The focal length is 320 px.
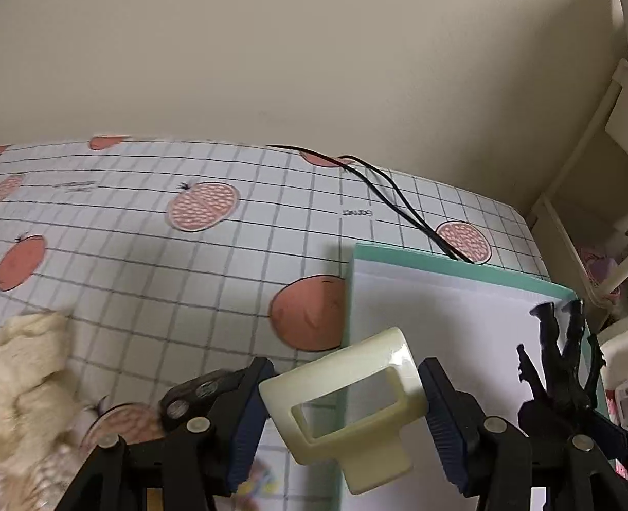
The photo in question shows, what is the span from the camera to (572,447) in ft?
0.158

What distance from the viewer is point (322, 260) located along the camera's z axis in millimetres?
252

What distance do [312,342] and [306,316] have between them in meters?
0.021

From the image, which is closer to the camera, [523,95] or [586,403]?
[586,403]

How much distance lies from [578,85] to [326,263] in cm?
42.7

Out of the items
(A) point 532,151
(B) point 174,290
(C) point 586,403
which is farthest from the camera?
(A) point 532,151

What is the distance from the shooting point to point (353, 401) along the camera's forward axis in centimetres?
17.8

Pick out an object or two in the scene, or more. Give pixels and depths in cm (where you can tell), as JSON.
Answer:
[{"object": "cream fluffy cloth", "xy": [25, 392]}, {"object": "grid cloth", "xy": [190, 265], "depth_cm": 23.0}, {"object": "black cable", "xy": [412, 219]}]

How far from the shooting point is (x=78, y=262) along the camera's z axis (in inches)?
8.44

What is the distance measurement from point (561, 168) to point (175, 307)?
529 mm

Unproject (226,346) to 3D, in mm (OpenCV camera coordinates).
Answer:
(-57, 57, 193)

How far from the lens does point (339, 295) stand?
23.2 cm

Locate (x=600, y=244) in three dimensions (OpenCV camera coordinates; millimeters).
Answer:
(555, -37, 428)

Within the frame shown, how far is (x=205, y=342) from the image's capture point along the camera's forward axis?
0.193 metres

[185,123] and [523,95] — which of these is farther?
[185,123]

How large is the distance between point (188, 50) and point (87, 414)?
0.400m

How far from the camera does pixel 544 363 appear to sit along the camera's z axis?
0.435ft

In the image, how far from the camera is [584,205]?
0.381 m
